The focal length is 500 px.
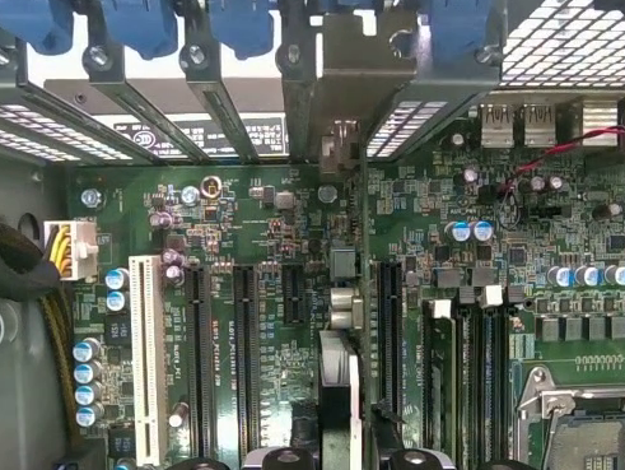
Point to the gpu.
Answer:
(340, 447)

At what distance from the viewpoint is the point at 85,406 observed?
0.206 metres

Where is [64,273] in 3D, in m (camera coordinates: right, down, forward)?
(-0.092, 0.014, 0.186)

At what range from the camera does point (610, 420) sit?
21.7 cm

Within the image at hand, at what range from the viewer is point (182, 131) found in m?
0.160

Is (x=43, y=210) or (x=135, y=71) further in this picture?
(x=43, y=210)

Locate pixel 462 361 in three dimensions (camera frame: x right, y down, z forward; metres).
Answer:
(0.066, 0.055, 0.216)

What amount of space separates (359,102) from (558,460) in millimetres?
189

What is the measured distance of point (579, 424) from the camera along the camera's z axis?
0.711 feet

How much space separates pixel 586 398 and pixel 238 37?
21.2cm

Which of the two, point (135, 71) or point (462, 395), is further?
point (462, 395)

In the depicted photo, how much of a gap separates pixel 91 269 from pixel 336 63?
0.148m

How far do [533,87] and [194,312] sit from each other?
0.159m

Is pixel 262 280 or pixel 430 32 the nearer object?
pixel 430 32

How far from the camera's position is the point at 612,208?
0.685ft

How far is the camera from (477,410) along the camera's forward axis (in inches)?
8.48

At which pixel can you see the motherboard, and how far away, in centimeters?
(270, 229), 21.7 centimeters

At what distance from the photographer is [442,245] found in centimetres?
21.8

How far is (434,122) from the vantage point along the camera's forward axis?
0.145 metres
